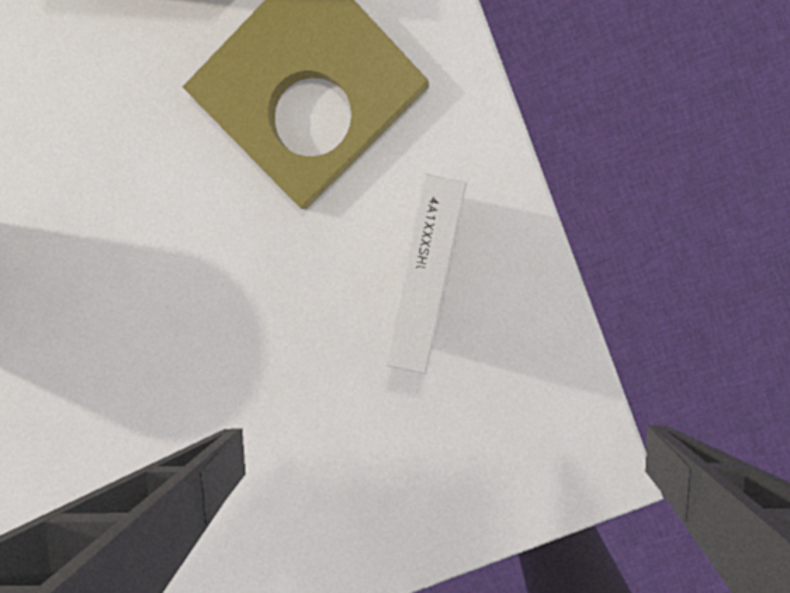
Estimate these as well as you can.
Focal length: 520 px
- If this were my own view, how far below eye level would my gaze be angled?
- ~83°.
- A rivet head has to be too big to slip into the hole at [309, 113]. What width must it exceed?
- ~4 cm.
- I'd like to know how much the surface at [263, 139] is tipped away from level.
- ~0°.
